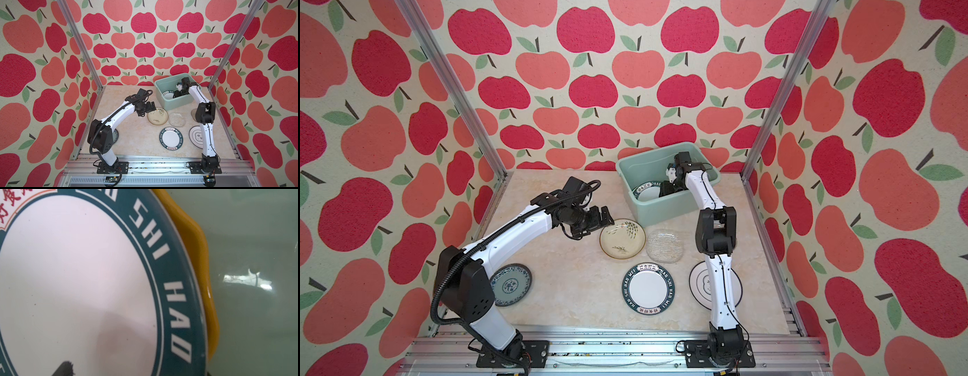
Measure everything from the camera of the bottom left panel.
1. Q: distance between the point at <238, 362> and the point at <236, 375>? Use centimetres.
0.8 cm
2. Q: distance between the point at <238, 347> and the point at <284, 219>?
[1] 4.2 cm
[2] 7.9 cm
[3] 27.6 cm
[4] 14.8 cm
[2] 7.9 cm
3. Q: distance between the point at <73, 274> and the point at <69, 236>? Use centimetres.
2.2 cm
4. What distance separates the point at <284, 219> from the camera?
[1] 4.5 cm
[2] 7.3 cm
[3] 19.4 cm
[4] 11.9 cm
[4] 11.9 cm
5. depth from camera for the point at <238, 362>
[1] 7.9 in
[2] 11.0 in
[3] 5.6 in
[3] 5.6 in
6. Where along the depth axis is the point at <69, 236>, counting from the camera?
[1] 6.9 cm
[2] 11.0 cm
[2] 11.0 cm
